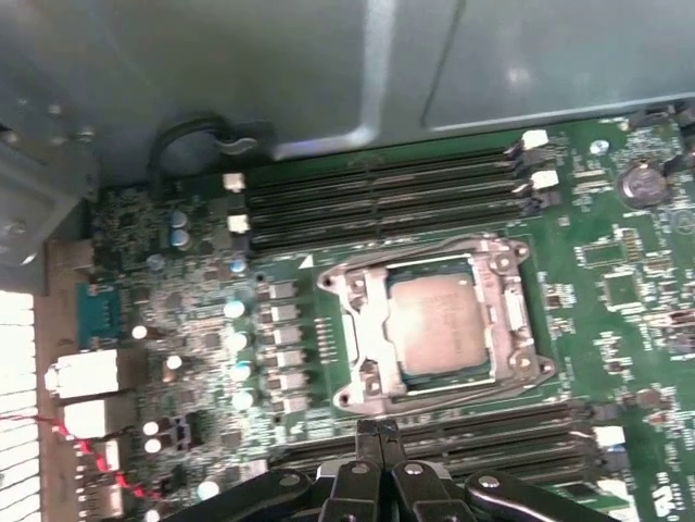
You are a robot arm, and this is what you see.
Is the separation between the surface at 273,399 and the camera under 10 cm? (yes/no) No.
Work out how far the cpu cover at 373,332 is from the camera's viewpoint. Round it. 20 cm.
By how much does the camera's distance to the surface at 544,109 exceed its distance to the surface at 469,77? Round it. 4 cm.
what is distance of the surface at 187,73 to the camera
Round it. 15 cm.
quick q: the surface at 238,101 farther from cam than the surface at 38,86? (yes/no) Yes.
What distance separates the surface at 342,216 from the camera? Round it. 21 cm.
In the actual world, the surface at 342,216 is how far from the cpu cover at 373,332? Round it. 6 cm.
